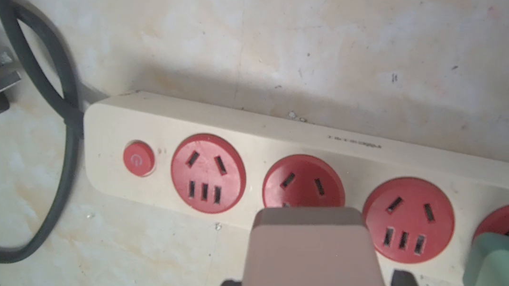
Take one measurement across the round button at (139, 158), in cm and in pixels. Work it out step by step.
Real span ≈ 1.6 cm
Opposite edges: (126, 146), (152, 171)
Apparent span = sqrt((152 - 126)^2 + (171 - 146)^2) = 36 px
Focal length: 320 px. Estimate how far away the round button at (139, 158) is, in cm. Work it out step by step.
Depth = focal length * real span / apparent span = 320 * 1.6 / 36 = 14.2 cm
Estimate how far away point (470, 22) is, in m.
0.138
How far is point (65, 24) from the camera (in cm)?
17.7
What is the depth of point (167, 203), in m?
0.155
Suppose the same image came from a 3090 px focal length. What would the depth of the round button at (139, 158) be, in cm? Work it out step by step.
Depth = focal length * real span / apparent span = 3090 * 1.6 / 36 = 137.3 cm
